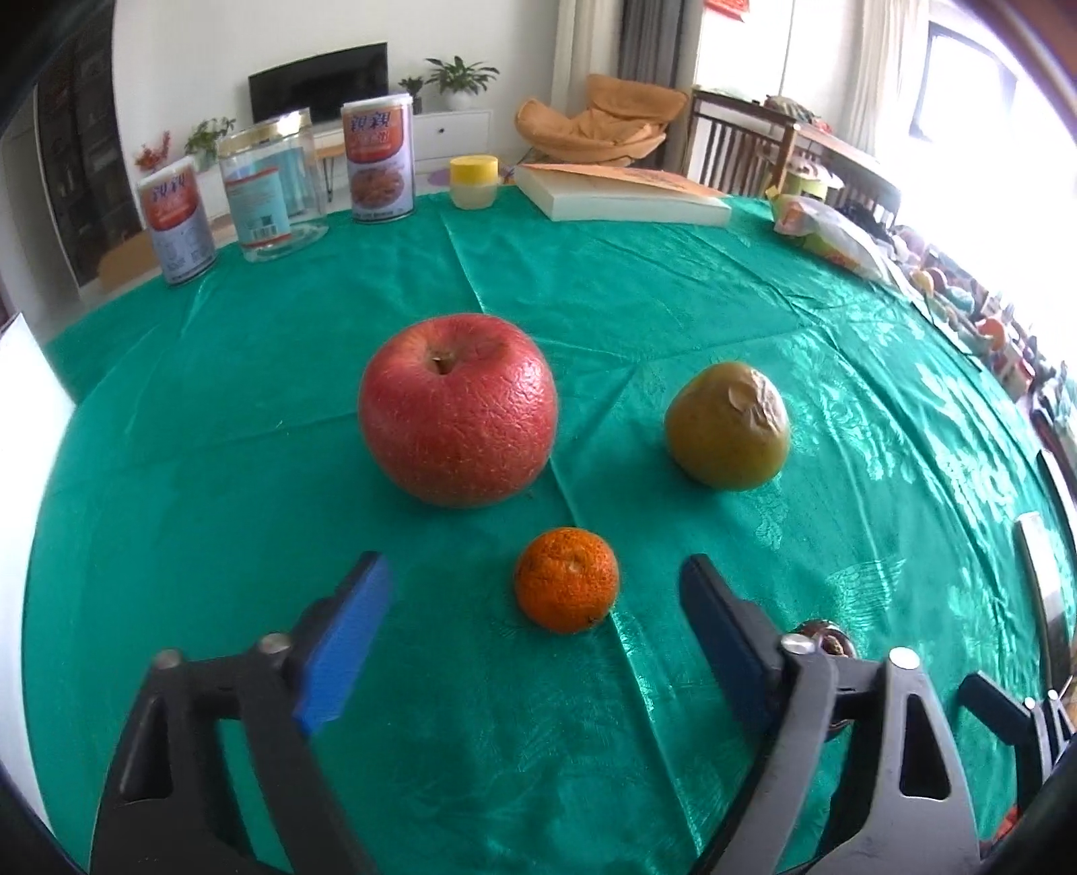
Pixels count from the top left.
- What's the red apple's width? Report lengths in cm. Just the number.
= 6.0
- From the green cloth at (x=270, y=418), how far is the yellow-green pear at (x=727, y=426)? Report lengths in cm. Just the number.
= 19.5
- between the green cloth and the yellow-green pear which is further from camera
= green cloth
- which of the book and the red apple does the camera see from farther away
= book
- Guess how far the yellow-lidded pot is from the lens. Report lengths in cm. Just the number.
= 32.2
